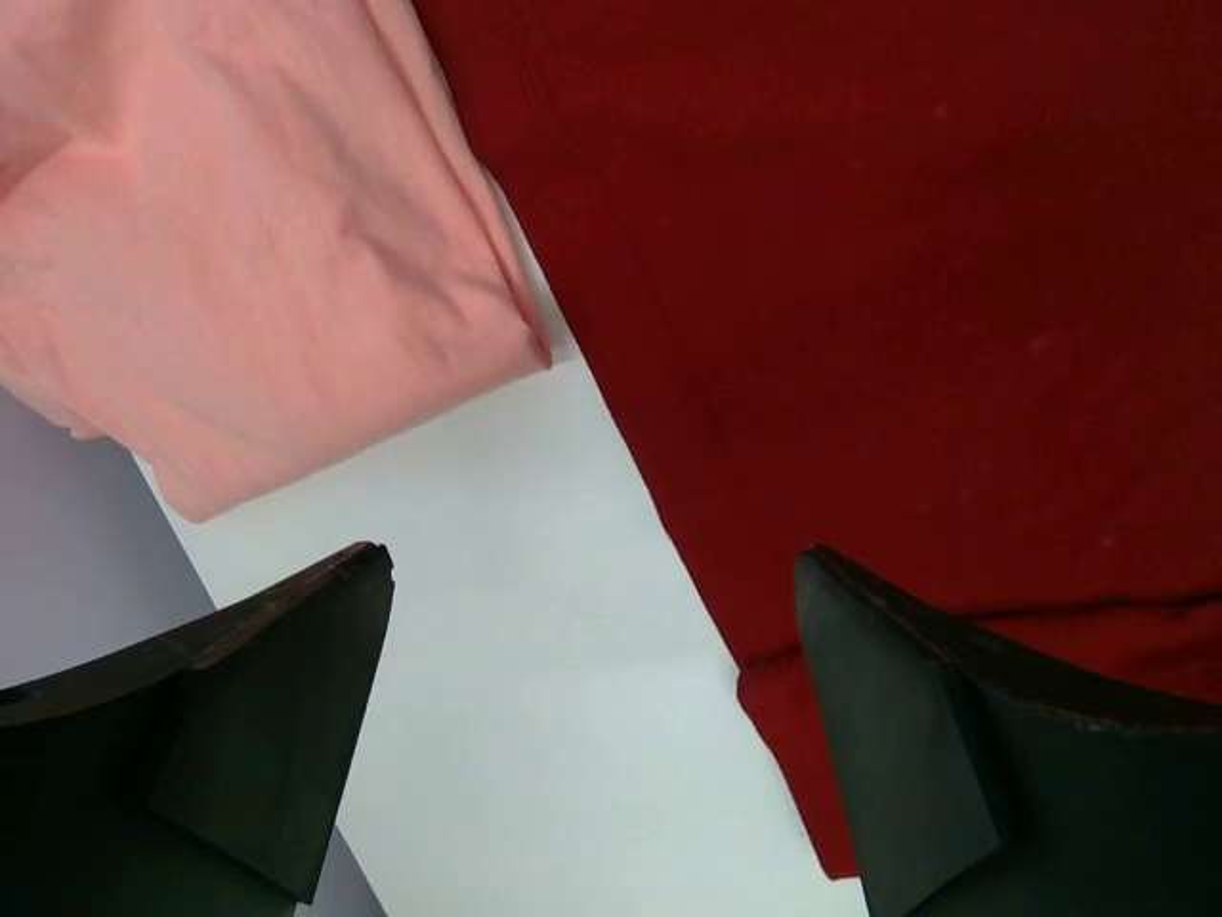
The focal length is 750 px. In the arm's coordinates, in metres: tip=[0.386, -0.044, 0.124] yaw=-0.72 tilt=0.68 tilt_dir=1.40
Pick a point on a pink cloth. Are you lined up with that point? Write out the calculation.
Pink cloth: at (260, 268)
Where the gripper would land if it went straight down: (723, 424)
Gap right in the image: about -0.146 m
Gap up in the image: about 0.049 m
Image right, in the arm's axes = (cos(yaw), sin(yaw)) = (cos(-0.72), sin(-0.72)) = (0.752, -0.659)
Image up, in the arm's axes = (-sin(yaw), cos(yaw)) = (0.659, 0.752)
Move = gap right * image right + gap up * image up = -0.146 * (0.752, -0.659) + 0.049 * (0.659, 0.752) = (-0.078, 0.133) m
Target = tip + move = (0.386, -0.044) + (-0.078, 0.133) = (0.308, 0.089) m
Length of the move = sqrt((-0.078)^2 + 0.133^2) = 0.154 m
Lined up (within 0.02 m)? 0.154 >= 0.02, so no
